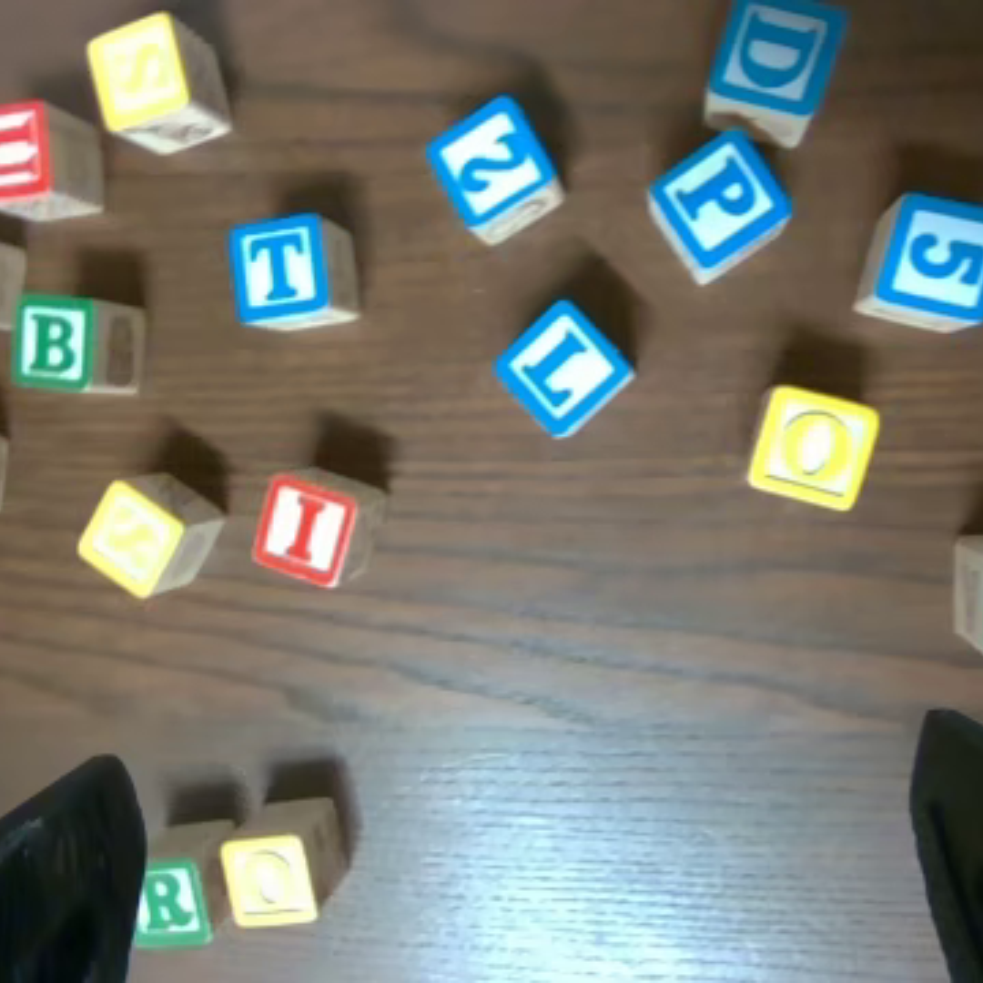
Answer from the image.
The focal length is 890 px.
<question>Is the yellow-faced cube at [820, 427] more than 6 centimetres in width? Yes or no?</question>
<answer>no</answer>
